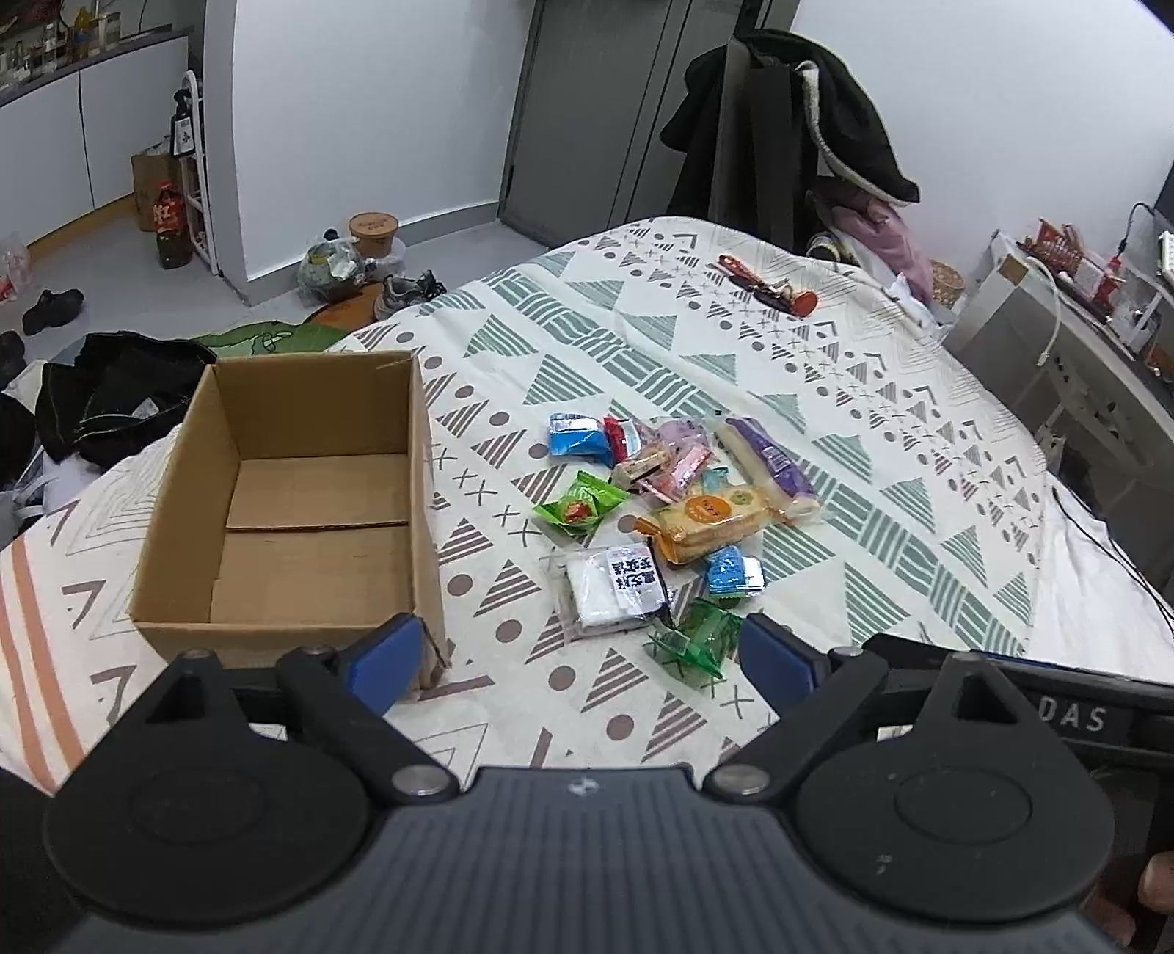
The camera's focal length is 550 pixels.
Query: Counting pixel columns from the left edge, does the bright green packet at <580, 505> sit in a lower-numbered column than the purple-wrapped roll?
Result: Yes.
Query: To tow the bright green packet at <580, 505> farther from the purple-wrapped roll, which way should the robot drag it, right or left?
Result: Left.
